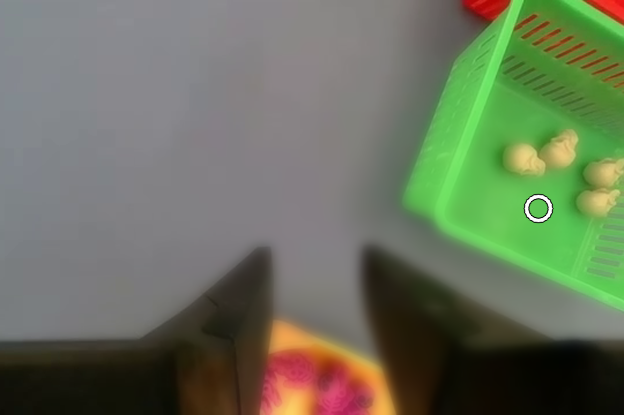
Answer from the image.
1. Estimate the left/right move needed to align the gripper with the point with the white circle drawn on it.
right by 14.1 cm
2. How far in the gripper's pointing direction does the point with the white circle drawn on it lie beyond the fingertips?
10.9 cm
